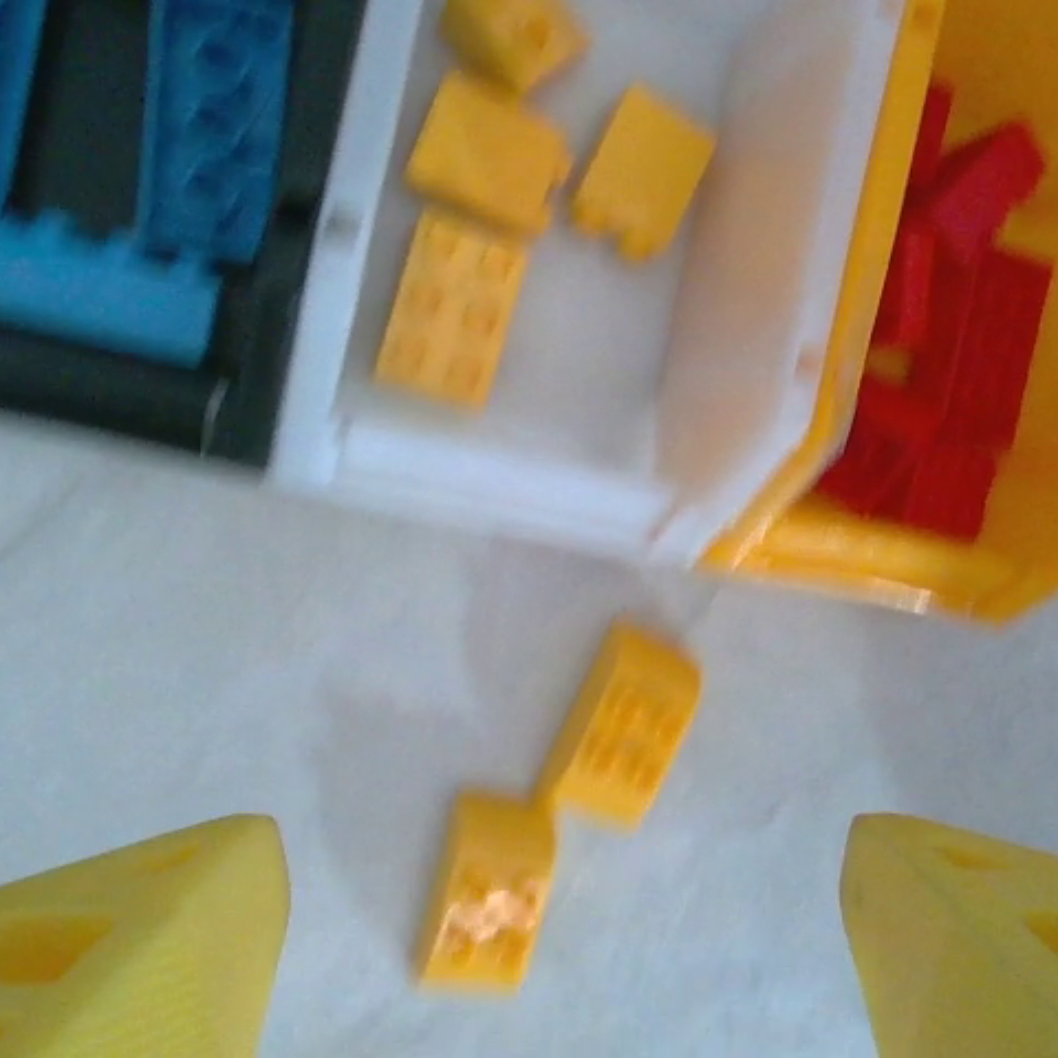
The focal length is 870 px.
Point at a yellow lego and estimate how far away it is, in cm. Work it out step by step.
Position in the image: (638, 188)
Endpoints: (614, 235), (676, 111)
Apparent span = √((676 - 614)² + (235 - 111)²) = 139 px
Real span ≈ 4.1 cm
Depth = focal length × real span / apparent span = 870 × 4.1 / 139 = 25.7 cm
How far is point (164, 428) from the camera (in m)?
0.208
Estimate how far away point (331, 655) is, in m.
0.261
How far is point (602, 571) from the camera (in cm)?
28.4
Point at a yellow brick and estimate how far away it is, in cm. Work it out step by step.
Position in the image: (490, 155)
Endpoints: (425, 125), (561, 184)
Apparent span = √((561 - 425)² + (184 - 125)²) = 148 px
Real span ≈ 4.2 cm
Depth = focal length × real span / apparent span = 870 × 4.2 / 148 = 24.7 cm
